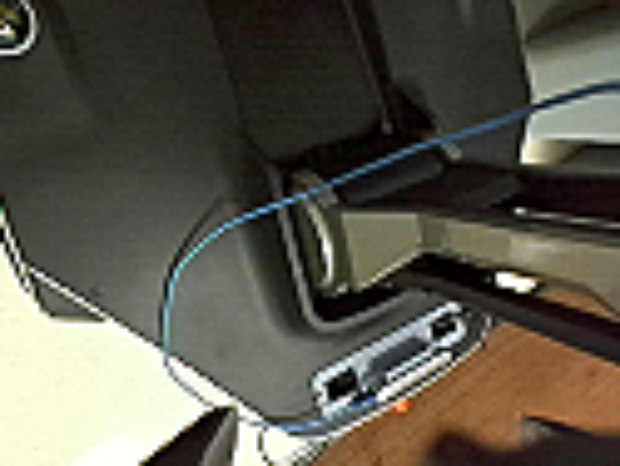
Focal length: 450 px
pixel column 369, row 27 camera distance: 20 in.
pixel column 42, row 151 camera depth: 15 in.
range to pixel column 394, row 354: 21 in.
